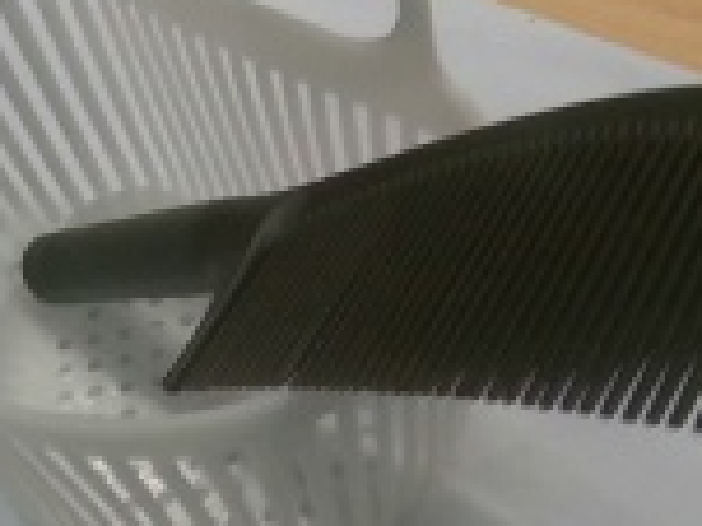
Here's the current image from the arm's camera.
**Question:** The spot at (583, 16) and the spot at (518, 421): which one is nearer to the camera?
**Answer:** spot at (518, 421)

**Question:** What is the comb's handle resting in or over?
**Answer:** A pale plastic basket

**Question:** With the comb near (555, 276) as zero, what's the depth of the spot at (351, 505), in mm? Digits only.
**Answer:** 72

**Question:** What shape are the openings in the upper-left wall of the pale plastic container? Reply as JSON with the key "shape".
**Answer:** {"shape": "long narrow slots"}

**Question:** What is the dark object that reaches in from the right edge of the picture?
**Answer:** A comb

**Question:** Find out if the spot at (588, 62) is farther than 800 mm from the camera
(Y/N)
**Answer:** N.

